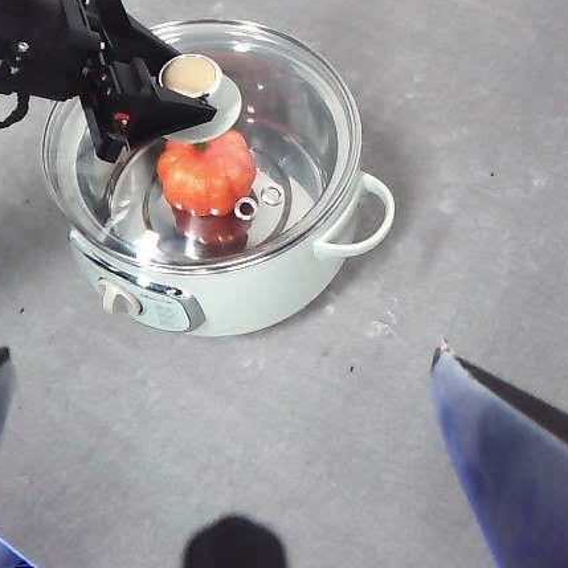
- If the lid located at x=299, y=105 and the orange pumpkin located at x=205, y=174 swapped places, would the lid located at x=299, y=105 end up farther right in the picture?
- no
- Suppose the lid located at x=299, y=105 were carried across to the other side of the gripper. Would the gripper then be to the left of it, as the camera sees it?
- no
